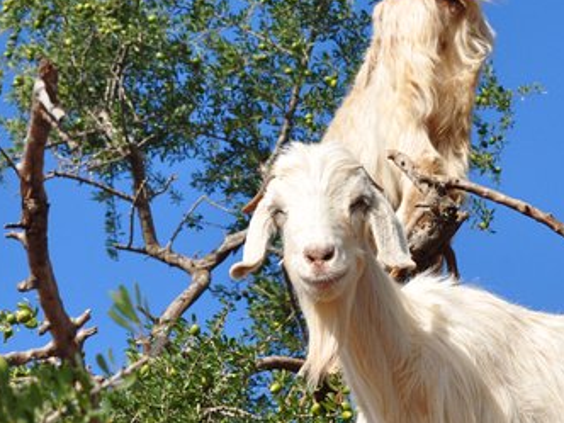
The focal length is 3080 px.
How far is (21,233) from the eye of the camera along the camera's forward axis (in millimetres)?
7444

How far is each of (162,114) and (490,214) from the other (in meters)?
1.92

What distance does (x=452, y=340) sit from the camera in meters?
10.1

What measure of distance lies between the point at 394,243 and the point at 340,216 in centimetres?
39

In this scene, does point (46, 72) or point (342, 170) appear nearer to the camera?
point (46, 72)

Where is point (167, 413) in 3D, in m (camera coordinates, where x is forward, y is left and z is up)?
(11.97, 0.44, -0.78)

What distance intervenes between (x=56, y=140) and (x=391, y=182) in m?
2.31

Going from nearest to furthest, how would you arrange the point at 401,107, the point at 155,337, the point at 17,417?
the point at 17,417 < the point at 155,337 < the point at 401,107

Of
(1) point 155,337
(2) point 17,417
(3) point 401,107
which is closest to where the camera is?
(2) point 17,417

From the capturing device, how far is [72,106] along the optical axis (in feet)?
56.4

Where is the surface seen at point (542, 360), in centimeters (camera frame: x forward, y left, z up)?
(1036, -88, -50)

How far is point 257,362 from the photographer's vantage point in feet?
41.6

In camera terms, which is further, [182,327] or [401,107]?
[401,107]

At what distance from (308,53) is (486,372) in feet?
23.3

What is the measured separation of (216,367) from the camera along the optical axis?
40.4 ft

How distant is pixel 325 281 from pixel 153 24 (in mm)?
7953

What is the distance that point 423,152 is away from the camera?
49.6 ft

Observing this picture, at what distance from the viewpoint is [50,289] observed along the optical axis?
289 inches

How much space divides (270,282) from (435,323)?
216 inches

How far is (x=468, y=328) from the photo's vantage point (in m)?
10.3

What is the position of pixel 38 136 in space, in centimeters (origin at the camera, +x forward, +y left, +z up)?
(691, 55, 17)

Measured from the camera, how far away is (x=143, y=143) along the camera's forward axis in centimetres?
1721

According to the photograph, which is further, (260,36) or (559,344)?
(260,36)
